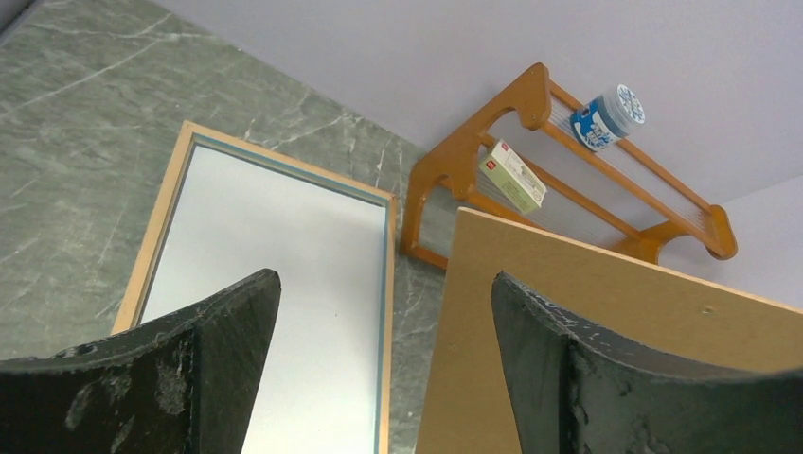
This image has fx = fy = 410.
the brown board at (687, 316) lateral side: right
